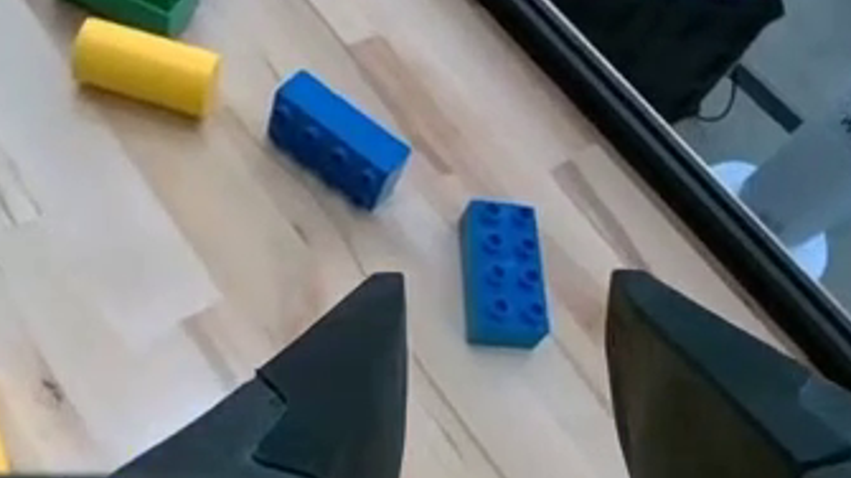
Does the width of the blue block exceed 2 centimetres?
yes
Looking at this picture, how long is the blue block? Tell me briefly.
Somewhere around 6.5 centimetres.
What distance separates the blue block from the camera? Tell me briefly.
I'd estimate 36.4 centimetres.
